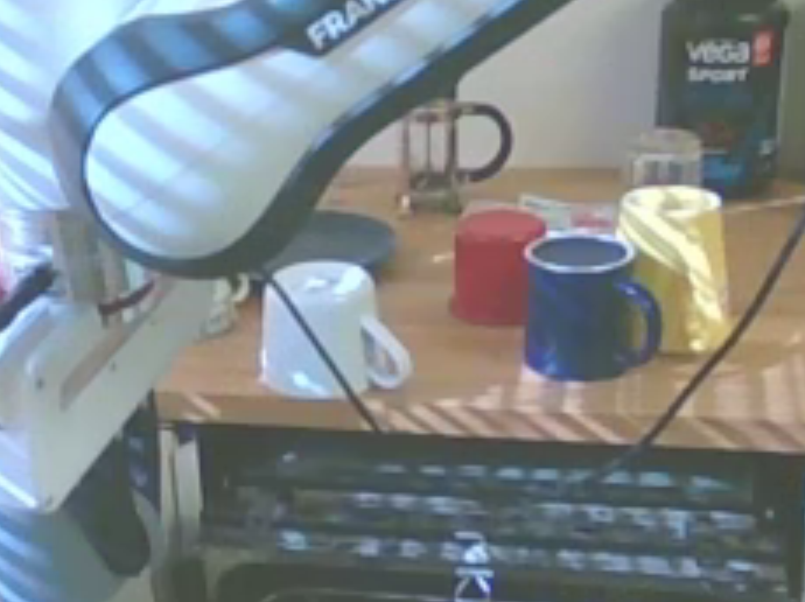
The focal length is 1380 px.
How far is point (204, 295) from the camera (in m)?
0.746
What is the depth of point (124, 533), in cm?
73.4
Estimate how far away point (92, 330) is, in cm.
63.9
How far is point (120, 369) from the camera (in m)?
0.669
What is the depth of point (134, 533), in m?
0.731
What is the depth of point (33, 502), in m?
0.616
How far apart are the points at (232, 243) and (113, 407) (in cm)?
19.2
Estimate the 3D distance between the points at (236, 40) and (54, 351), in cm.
19.5
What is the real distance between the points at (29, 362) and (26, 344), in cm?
1.3
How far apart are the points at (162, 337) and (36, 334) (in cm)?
10.6
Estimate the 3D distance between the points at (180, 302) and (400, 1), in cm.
29.4
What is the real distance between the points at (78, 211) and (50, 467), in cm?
15.1
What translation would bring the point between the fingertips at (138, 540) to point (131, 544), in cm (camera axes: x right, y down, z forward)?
-0.3, 0.0, -1.1
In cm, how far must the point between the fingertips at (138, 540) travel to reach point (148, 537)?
1.5
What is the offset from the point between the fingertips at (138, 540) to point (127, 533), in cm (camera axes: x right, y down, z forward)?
-0.5, -0.6, -1.7
